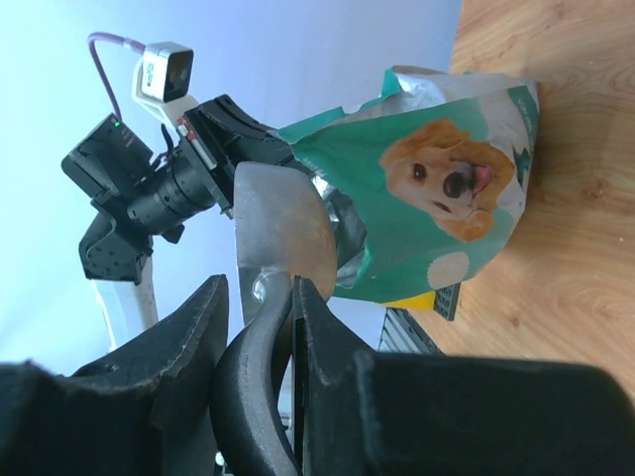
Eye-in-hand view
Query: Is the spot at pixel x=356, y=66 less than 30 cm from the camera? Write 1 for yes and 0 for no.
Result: 0
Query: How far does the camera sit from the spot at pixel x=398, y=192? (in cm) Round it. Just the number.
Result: 38
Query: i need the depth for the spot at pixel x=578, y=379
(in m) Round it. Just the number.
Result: 0.03
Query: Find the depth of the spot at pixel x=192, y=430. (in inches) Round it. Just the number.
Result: 3
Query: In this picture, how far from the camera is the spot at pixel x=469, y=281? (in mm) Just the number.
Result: 633
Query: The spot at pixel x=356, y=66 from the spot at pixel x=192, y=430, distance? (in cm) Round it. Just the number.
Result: 85
